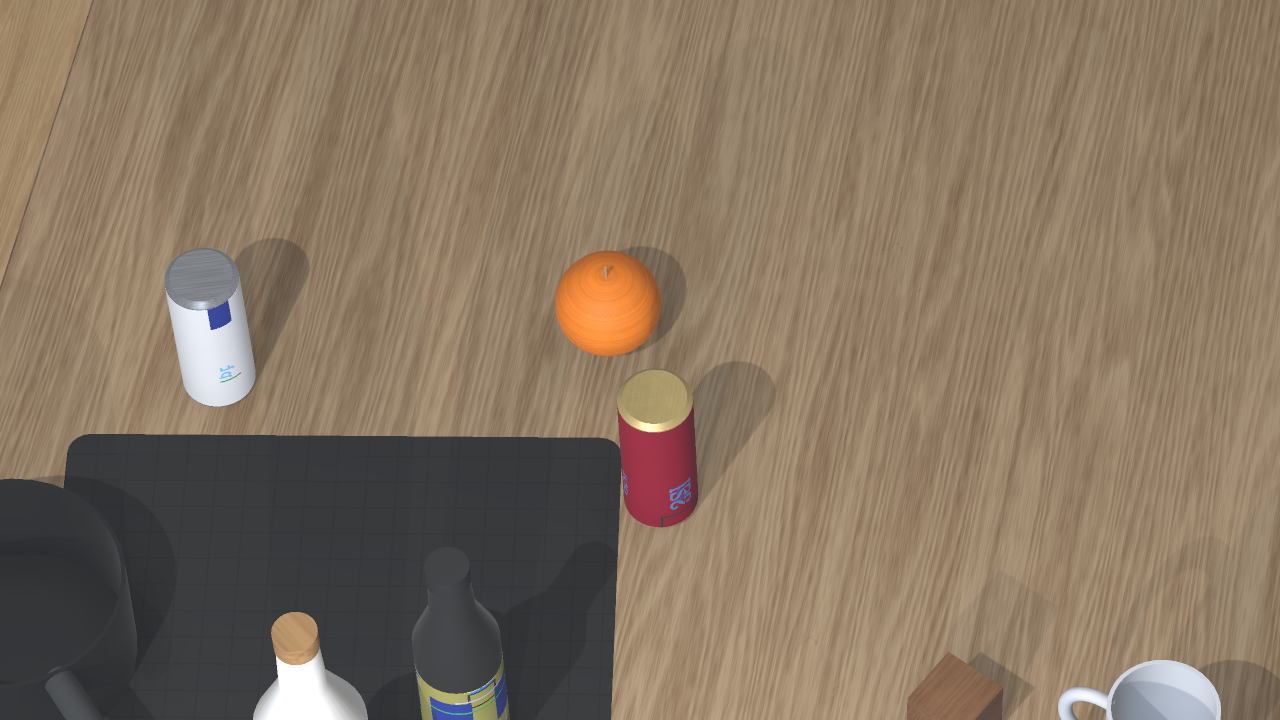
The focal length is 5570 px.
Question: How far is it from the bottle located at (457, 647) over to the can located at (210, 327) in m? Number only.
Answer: 0.36

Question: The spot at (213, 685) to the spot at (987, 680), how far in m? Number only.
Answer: 0.54

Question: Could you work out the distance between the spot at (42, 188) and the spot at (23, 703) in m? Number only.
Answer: 0.49

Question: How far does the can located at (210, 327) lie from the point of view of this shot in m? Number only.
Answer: 3.95

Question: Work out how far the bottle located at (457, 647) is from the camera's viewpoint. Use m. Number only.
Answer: 3.73

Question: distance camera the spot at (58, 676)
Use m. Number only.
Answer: 3.81

